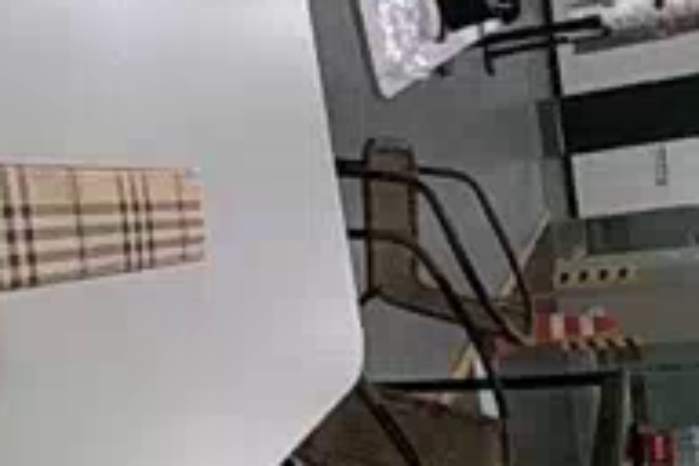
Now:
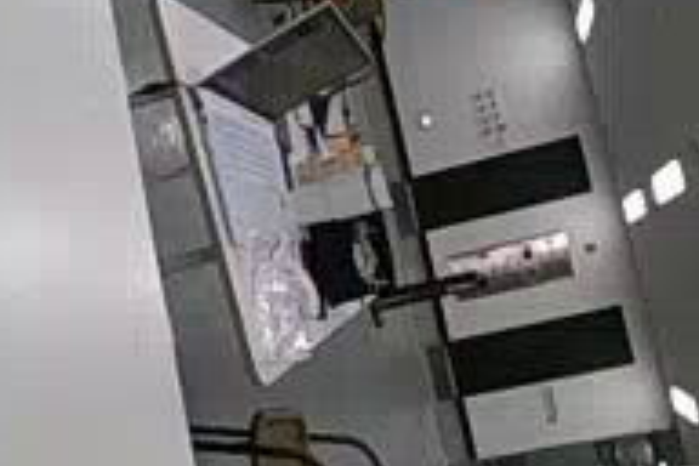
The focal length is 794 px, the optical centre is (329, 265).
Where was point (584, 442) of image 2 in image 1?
[692, 206]
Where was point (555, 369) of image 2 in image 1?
[673, 130]
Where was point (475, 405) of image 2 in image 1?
[582, 164]
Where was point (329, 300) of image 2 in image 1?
[449, 23]
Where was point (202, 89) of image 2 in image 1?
out of view
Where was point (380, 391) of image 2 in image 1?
[486, 142]
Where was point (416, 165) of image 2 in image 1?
out of view
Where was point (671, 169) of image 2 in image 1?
out of view
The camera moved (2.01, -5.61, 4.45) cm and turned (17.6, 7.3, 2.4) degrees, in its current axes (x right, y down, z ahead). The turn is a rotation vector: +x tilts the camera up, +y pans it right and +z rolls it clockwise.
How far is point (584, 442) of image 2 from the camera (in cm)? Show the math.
Same point in image 1: (692, 206)
Lens distortion: small
Corrected for the turn = (692, 206) rotated by (-17.6, -7.3, -2.4) degrees = (584, 438)
Parallax in y = 438 − 442 = -4 px, too small to triangulate
Depth ≈ 971.7 cm
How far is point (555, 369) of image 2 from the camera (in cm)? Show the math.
Same point in image 1: (673, 130)
Lens distortion: small
Corrected for the turn = (673, 130) rotated by (-17.6, -7.3, -2.4) degrees = (556, 365)
Parallax in y = 365 − 369 = -4 px, too small to triangulate
Depth ≈ 973.3 cm
